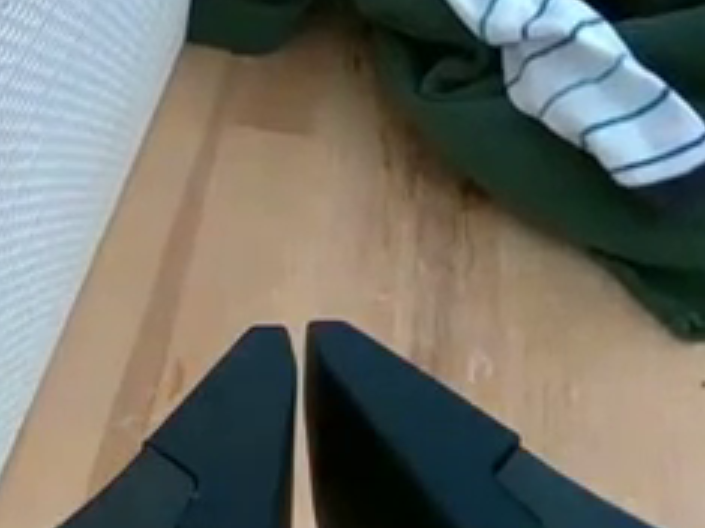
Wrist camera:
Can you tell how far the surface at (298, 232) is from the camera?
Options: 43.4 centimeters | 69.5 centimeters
43.4 centimeters
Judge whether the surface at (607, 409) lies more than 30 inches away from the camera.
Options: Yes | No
No
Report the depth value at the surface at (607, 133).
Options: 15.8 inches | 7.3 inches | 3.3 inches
15.8 inches
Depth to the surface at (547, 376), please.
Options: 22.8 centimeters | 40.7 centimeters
40.7 centimeters
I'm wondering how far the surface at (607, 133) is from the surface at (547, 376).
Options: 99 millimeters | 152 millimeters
99 millimeters
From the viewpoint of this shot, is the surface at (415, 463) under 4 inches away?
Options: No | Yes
Yes
